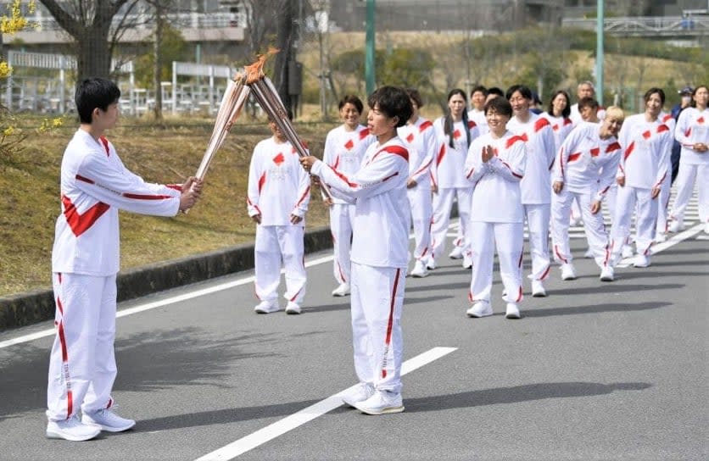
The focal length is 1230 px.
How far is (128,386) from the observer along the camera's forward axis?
748cm

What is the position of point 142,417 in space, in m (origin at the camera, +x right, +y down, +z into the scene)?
(-1.15, 1.02, 6.69)

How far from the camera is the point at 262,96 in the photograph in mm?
6809

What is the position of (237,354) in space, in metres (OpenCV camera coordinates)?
(-0.81, 0.86, 8.54)

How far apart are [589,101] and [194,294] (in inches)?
183

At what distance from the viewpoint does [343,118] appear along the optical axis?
10.7 metres

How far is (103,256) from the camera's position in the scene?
6281mm

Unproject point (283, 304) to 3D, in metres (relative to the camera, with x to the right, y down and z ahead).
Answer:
(-0.62, 0.65, 10.84)

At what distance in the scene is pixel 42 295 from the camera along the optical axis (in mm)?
9977

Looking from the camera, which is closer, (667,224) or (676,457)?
(676,457)

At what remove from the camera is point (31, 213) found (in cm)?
1291

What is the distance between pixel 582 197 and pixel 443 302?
2.58m

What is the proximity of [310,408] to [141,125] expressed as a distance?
14.2 m

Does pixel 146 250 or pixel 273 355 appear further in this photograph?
pixel 146 250

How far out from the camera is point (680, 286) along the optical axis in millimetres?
11805

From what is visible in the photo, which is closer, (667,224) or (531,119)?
(531,119)

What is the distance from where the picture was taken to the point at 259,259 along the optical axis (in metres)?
10.5

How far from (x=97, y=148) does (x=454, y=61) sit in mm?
48961

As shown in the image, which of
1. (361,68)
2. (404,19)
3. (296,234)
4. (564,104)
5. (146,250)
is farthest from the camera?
(404,19)

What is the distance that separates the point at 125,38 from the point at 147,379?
20.5 m

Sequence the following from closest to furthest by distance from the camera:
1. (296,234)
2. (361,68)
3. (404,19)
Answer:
1. (296,234)
2. (361,68)
3. (404,19)

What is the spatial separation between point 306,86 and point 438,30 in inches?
372

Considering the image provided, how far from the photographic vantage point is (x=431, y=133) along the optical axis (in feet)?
42.1
